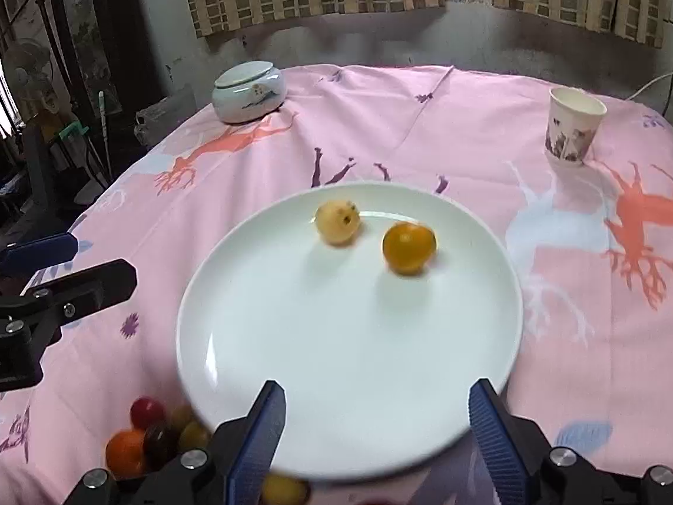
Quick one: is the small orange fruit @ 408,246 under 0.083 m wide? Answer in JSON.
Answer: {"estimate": true}
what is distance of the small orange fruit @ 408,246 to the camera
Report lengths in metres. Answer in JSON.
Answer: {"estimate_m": 0.270}
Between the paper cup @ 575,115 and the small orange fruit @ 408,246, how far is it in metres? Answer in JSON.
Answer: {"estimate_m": 0.254}
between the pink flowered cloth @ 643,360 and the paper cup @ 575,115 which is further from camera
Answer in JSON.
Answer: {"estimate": "paper cup"}
